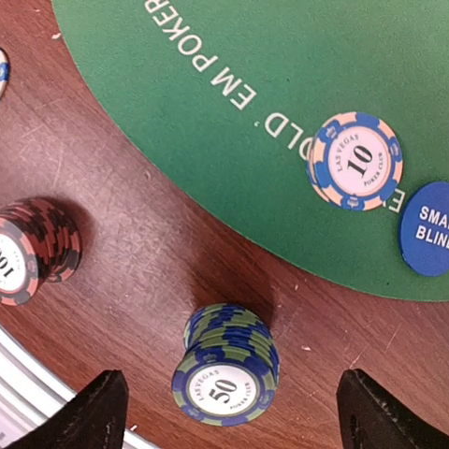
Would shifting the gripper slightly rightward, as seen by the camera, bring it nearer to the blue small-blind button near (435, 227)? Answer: yes
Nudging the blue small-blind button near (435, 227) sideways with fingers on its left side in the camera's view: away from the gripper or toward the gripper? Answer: away from the gripper
